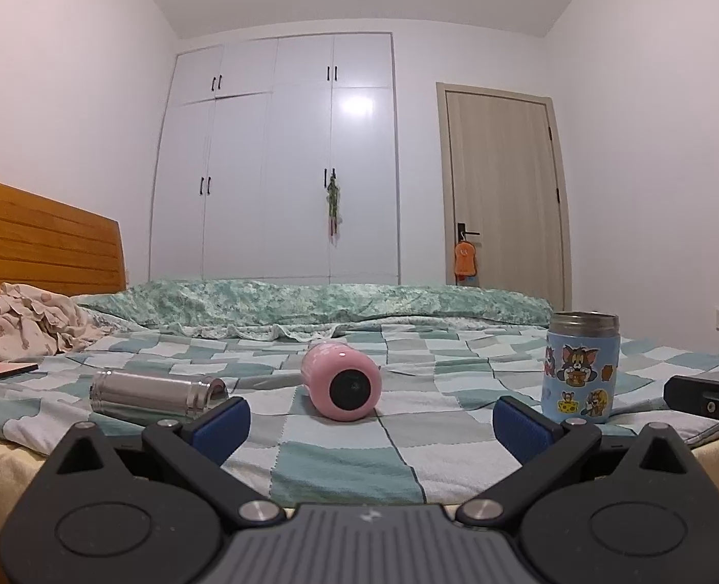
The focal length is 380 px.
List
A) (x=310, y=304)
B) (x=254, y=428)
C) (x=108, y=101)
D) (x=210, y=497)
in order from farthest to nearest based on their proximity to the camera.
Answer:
(x=108, y=101), (x=310, y=304), (x=254, y=428), (x=210, y=497)

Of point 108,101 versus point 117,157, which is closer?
point 108,101

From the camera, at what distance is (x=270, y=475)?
0.243 metres

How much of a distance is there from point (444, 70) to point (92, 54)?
2.418m

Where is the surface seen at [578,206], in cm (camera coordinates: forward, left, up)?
(234.0, -153.3, 62.0)

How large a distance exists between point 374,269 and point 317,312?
1.252 m

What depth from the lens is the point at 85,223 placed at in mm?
1652

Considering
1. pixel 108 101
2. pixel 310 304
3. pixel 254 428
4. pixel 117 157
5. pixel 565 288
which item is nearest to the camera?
pixel 254 428

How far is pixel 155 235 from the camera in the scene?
8.095 ft

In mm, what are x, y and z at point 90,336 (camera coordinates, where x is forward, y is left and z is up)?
(947, 817, -125)

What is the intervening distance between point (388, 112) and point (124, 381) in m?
2.561

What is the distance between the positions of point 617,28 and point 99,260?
3.333 metres

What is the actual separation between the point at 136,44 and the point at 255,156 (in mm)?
1283

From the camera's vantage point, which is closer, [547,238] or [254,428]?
[254,428]

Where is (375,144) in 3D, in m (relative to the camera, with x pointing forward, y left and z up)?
(2.466, -0.105, 1.005)

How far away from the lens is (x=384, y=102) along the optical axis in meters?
2.472

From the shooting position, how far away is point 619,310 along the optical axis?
6.282 feet

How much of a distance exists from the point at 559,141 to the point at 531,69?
66.5 centimetres

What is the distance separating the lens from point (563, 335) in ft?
1.114

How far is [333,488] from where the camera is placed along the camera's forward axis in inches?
9.03

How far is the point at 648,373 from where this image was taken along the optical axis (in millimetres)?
464

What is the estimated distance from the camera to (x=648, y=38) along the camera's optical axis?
50.22 inches

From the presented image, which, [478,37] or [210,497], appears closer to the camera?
[210,497]
